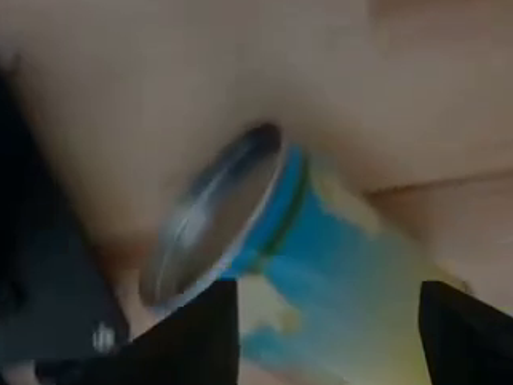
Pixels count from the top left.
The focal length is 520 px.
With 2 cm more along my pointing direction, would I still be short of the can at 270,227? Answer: Yes.
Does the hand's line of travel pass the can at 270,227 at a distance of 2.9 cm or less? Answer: Yes.
